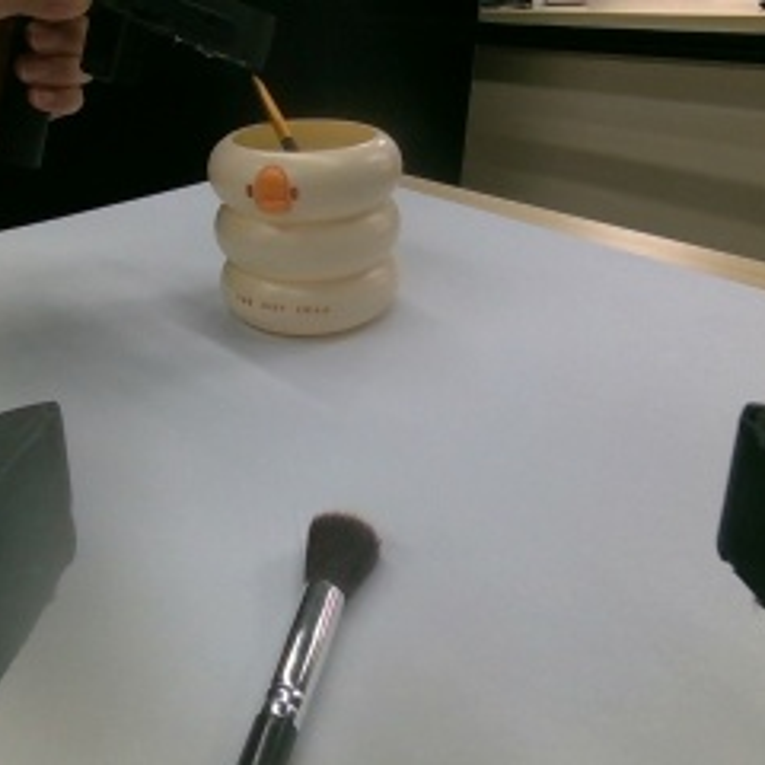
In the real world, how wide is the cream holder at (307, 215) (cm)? 9.7 cm
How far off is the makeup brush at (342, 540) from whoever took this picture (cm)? 22.7 cm
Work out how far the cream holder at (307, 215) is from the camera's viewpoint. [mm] 338 mm
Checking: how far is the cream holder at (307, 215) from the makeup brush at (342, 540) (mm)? 174 mm
